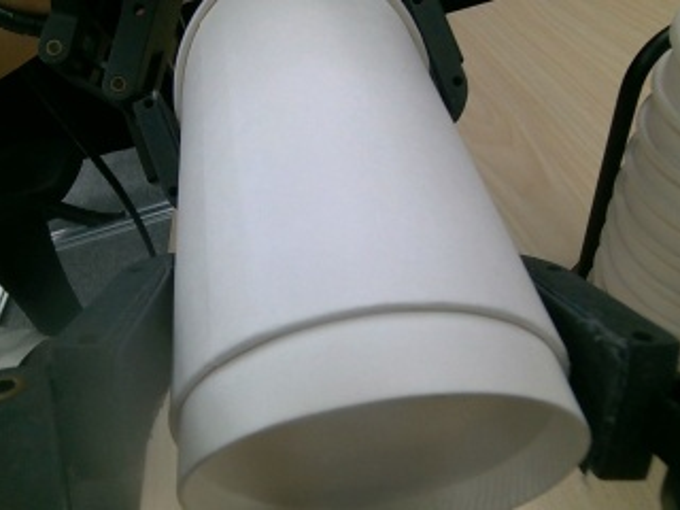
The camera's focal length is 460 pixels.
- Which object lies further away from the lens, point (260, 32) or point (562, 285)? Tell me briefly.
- Point (260, 32) is more distant.
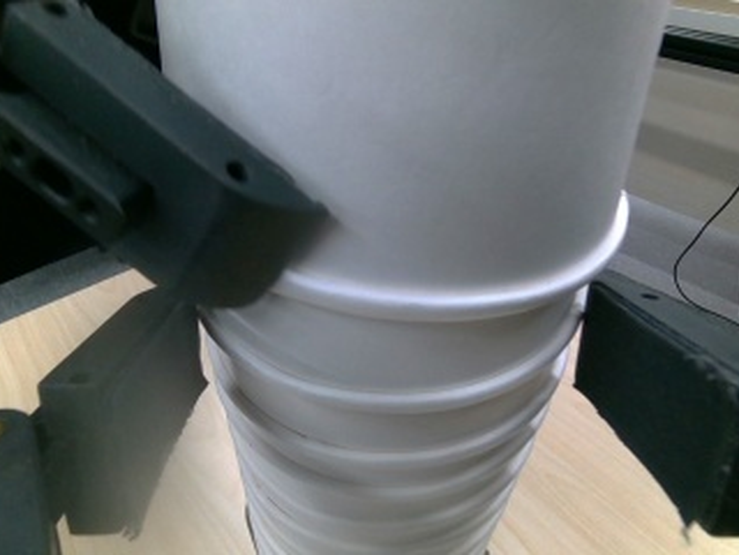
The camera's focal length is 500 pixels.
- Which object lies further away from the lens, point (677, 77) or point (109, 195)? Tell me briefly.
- Point (677, 77) is more distant.
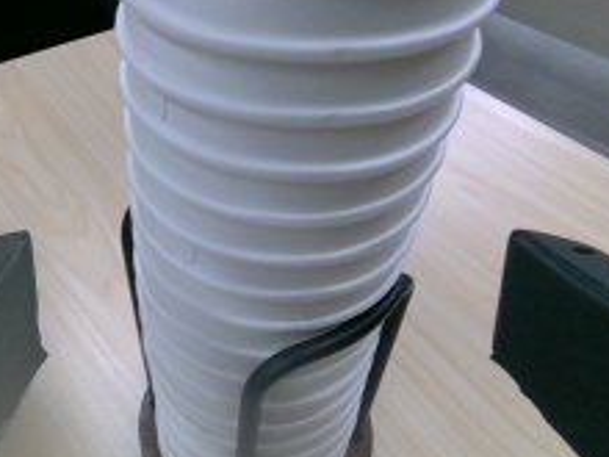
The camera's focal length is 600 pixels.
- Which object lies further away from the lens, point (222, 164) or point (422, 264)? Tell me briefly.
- Point (422, 264) is more distant.
